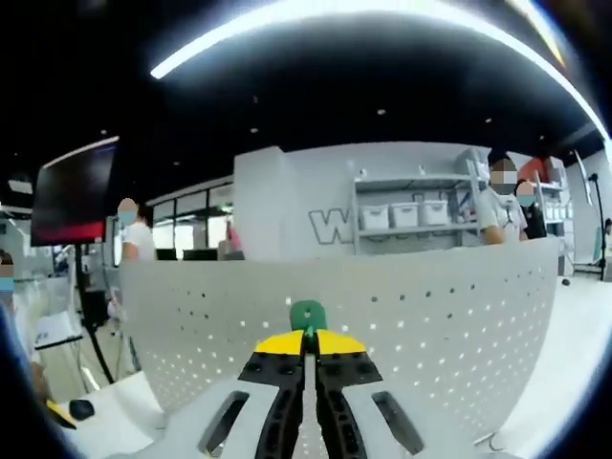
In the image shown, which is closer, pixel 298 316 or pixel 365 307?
pixel 298 316

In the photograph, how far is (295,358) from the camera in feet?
0.243

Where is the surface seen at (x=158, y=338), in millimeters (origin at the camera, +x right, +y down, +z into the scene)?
(-237, 161, 220)

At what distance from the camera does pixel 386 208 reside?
1.977m

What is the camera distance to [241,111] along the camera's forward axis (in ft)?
6.710

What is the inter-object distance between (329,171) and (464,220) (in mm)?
1929

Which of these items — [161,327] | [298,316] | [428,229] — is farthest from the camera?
[428,229]

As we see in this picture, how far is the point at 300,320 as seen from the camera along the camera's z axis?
12.6 cm

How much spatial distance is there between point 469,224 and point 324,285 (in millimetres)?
2424

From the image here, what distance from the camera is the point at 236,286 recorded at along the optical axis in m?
0.191

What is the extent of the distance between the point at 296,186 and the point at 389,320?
2.812 m

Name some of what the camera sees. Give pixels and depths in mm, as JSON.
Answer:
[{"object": "green hook assembly", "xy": [308, 314], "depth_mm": 130}, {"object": "plate", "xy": [459, 325], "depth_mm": 145}]

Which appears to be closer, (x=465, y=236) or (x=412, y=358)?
(x=412, y=358)

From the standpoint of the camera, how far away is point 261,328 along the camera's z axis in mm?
184

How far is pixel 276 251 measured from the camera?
8.835 feet

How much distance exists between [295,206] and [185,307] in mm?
2676

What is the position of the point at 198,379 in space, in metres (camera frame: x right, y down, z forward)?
(-0.159, 0.203, 0.202)

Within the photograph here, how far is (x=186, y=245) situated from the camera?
377.7 centimetres
